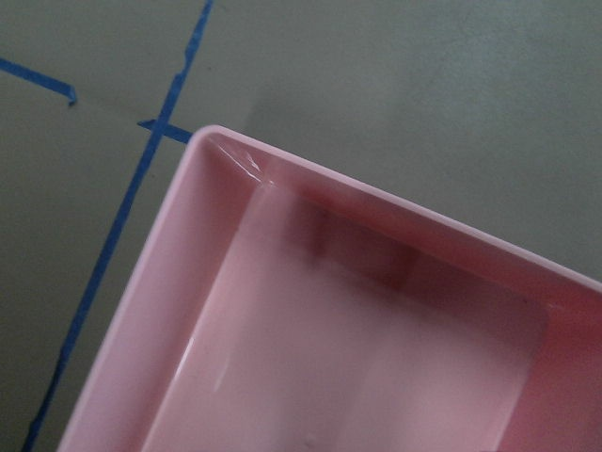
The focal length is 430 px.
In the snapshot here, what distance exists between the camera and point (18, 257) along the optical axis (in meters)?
0.36

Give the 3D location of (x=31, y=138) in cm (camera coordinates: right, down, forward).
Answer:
(-23.2, -7.3, 37.2)

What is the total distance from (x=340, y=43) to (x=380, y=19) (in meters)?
0.03

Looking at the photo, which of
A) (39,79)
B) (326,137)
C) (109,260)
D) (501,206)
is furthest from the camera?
(39,79)

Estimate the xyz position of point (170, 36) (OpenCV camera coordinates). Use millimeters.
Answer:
(-108, -155, 357)

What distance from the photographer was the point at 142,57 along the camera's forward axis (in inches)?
14.16

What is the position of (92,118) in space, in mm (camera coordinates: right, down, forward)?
(-175, -89, 363)

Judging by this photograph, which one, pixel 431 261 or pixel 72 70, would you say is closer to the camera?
pixel 431 261

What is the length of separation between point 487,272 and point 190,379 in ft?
0.74

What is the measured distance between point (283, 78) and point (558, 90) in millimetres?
197

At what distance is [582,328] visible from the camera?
253mm

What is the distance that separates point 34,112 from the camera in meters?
0.37

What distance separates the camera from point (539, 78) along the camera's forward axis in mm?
306

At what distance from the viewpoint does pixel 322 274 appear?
31.8cm

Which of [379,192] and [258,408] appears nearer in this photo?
[379,192]

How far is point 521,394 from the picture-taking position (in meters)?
0.29

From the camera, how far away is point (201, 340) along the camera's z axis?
32.9 centimetres

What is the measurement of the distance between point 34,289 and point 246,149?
24.6 centimetres

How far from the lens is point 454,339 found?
0.980ft

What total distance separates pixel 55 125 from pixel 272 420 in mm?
298

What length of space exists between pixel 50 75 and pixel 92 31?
5.3cm

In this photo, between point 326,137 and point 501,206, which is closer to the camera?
point 501,206

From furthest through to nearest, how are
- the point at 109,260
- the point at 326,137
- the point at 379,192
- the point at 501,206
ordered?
1. the point at 109,260
2. the point at 326,137
3. the point at 501,206
4. the point at 379,192
